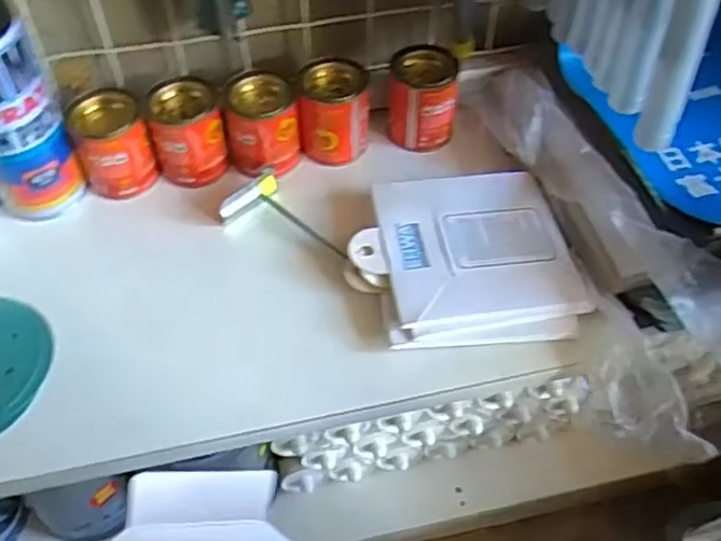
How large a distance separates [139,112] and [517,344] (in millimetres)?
325

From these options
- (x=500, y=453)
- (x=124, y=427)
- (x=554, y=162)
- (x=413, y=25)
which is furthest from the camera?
(x=500, y=453)

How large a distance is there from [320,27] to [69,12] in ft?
0.633

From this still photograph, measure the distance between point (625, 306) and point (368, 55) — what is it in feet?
1.030

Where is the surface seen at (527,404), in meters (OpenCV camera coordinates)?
(0.164, 0.131, 0.693)

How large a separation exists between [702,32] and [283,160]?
316mm

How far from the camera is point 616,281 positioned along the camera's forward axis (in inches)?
18.72

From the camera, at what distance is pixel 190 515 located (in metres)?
0.295

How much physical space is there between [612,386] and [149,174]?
0.379 m

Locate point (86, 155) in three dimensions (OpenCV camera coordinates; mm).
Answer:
(-206, -86, 533)

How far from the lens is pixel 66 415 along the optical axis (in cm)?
46.5

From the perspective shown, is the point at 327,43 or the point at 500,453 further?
the point at 500,453

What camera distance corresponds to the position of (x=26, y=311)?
488 millimetres

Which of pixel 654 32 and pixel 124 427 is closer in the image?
pixel 654 32

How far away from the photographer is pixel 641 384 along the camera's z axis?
0.460m

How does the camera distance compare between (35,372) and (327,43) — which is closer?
(35,372)

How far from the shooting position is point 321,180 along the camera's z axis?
22.70 inches

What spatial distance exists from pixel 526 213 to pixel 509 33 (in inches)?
7.41

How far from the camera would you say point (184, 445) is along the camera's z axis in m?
0.461

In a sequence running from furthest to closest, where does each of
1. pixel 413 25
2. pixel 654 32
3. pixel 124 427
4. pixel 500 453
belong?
pixel 500 453 → pixel 413 25 → pixel 124 427 → pixel 654 32

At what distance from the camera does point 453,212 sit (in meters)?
0.523

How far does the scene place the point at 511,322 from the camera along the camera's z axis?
0.473 metres

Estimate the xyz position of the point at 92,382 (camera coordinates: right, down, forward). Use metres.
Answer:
(-0.184, 0.076, 0.485)
